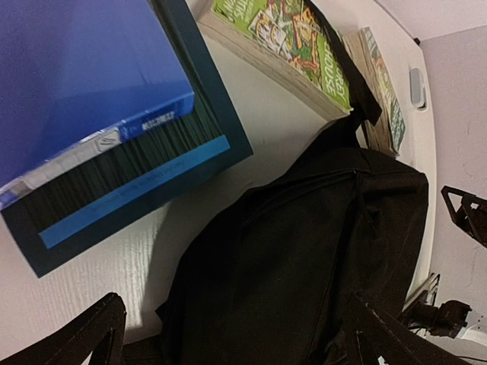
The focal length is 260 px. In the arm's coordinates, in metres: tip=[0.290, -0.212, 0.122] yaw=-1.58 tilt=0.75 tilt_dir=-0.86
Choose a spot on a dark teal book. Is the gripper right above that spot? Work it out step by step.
Dark teal book: pixel (152, 182)
Going straight down, the gripper lands at: (149, 245)
Offset right in the picture ≈ -0.007 m
Offset up in the picture ≈ 0.050 m
Picture right, in the arm's axes = (cos(yaw), sin(yaw)) = (cos(-1.58), sin(-1.58)) = (-0.009, -1.000)
Picture up, in the arm's axes = (-sin(yaw), cos(yaw)) = (1.000, -0.009)
Move = offset right × picture right + offset up × picture up = -0.007 × (-0.009, -1.000) + 0.050 × (1.000, -0.009) = (0.050, 0.007) m
Target = tip + move = (0.290, -0.212) + (0.050, 0.007) = (0.340, -0.205) m
Distance to move = √(0.050² + 0.007²) = 0.050 m
Lined up (within 0.02 m)? 0.050 ≥ 0.02, so no
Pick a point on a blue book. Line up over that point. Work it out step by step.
Blue book: pixel (76, 84)
Going straight down, the gripper lands at: (149, 245)
Offset right in the picture ≈ -0.060 m
Offset up in the picture ≈ 0.104 m
Picture right, in the arm's axes = (cos(yaw), sin(yaw)) = (cos(-1.58), sin(-1.58)) = (-0.009, -1.000)
Picture up, in the arm's axes = (-sin(yaw), cos(yaw)) = (1.000, -0.009)
Move = offset right × picture right + offset up × picture up = -0.060 × (-0.009, -1.000) + 0.104 × (1.000, -0.009) = (0.105, 0.059) m
Target = tip + move = (0.290, -0.212) + (0.105, 0.059) = (0.395, -0.153) m
Distance to move = √(0.105² + 0.059²) = 0.120 m
Lined up to begin with (within 0.02 m)? 0.120 ≥ 0.02, so no
